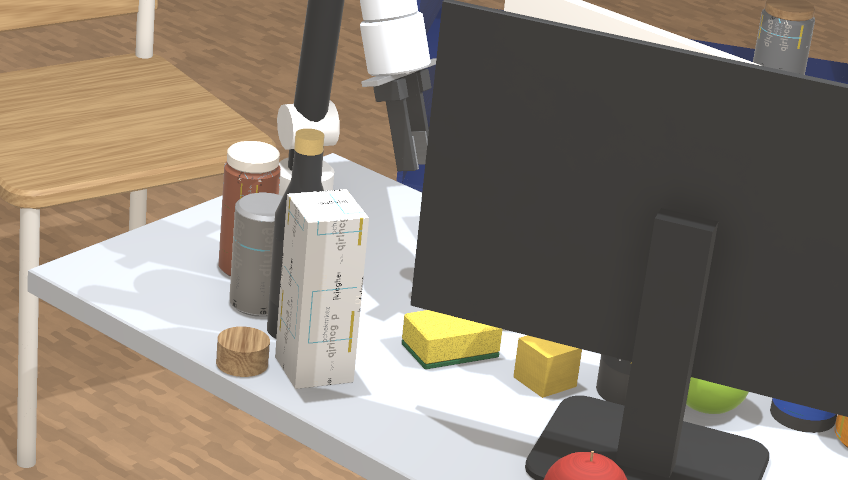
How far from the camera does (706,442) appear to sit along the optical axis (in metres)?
2.128

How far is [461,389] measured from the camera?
7.201ft

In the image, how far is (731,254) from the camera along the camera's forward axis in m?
1.973

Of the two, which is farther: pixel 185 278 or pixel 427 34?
pixel 427 34

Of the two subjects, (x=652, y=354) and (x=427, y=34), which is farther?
(x=427, y=34)

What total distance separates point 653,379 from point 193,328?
20.59 inches

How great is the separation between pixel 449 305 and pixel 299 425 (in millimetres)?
194

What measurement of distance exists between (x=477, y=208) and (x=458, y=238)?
4.0 centimetres

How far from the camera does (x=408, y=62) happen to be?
2203 millimetres

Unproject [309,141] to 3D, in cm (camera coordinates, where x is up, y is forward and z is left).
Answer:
(10.1, 215.8, 11.7)

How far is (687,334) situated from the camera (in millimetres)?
1991

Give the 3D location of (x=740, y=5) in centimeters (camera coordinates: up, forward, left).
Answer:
(59.3, 533.5, -80.1)

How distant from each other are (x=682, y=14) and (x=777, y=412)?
313.7 centimetres

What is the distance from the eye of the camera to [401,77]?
2.255 metres

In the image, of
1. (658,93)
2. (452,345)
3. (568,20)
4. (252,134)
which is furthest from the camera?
(252,134)

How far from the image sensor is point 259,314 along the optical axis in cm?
228.6

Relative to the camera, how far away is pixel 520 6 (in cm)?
288.3
